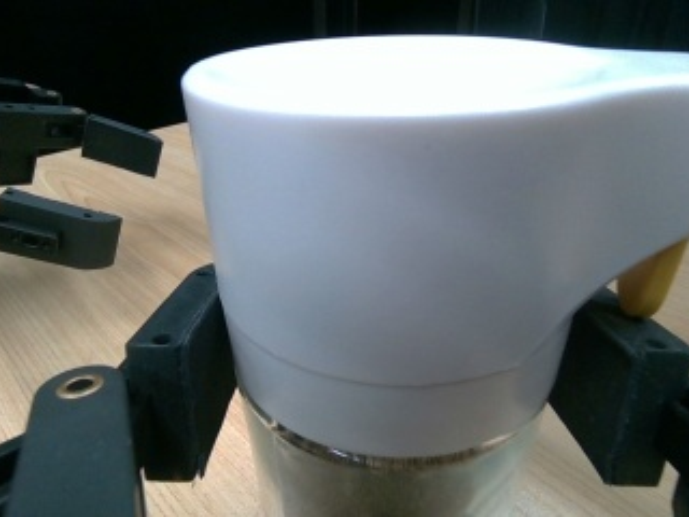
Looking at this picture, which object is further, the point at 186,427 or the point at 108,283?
the point at 108,283

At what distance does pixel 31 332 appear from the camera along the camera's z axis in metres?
0.27

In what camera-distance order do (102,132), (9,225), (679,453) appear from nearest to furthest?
1. (679,453)
2. (9,225)
3. (102,132)

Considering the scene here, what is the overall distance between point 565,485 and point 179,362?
17.9 cm

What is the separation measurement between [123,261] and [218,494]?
20.6cm

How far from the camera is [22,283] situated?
12.24 inches

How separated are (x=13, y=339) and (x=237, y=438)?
0.16 m

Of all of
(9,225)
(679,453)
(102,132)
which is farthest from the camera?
(102,132)

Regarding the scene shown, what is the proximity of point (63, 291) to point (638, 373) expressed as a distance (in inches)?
12.86

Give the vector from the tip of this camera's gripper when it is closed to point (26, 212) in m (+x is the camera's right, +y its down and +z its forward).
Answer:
(-0.173, -0.030, 0.128)

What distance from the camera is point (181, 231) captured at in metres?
0.37

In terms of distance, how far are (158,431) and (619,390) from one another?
0.227 ft

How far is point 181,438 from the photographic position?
0.07m

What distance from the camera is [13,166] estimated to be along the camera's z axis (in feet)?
0.93

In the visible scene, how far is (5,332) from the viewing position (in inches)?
10.56

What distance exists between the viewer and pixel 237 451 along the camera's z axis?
20.0 centimetres

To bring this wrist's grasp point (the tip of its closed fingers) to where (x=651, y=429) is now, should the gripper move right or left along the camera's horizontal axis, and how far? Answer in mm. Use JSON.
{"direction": "right", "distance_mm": 37}

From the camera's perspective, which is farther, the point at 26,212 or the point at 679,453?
the point at 26,212

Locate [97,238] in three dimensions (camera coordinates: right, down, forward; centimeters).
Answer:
(-13.5, -1.1, 25.6)

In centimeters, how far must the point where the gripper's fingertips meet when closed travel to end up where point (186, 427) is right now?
5.7

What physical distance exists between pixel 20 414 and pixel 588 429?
244mm

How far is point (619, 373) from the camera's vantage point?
0.225 feet

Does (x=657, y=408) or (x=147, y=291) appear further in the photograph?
(x=147, y=291)

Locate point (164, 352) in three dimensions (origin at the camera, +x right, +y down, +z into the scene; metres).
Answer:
(-0.026, 0.013, 0.067)

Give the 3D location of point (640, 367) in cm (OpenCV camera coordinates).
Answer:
(4.2, 1.5, 6.5)

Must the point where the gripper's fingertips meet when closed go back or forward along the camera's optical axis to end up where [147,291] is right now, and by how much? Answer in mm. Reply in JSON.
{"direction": "forward", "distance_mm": 190}

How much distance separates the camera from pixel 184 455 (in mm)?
72
